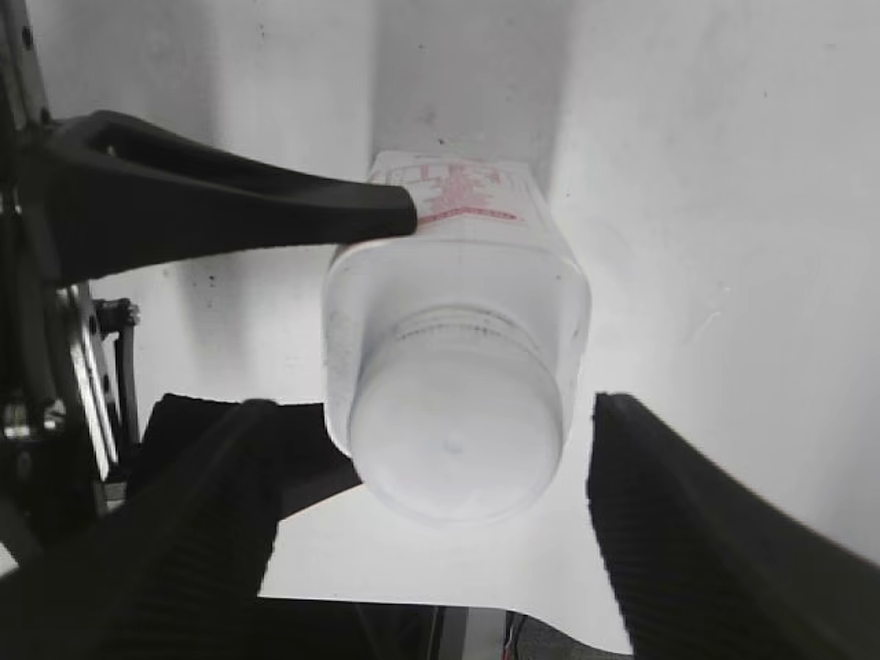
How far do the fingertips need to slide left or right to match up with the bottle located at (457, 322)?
Estimate: 0.4 cm to the right.
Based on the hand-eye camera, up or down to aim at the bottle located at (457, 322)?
In the picture, up.
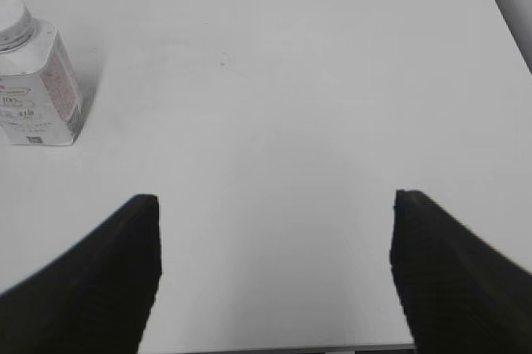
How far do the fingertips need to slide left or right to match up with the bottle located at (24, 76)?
Estimate: 17.5 cm to the left.
